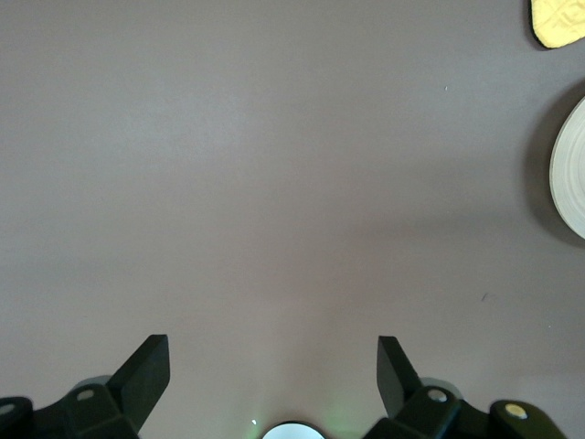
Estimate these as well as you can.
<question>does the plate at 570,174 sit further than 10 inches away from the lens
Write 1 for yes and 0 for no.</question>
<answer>1</answer>
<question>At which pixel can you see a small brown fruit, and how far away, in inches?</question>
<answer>I'd need a view that shows the small brown fruit, and this one doesn't.</answer>
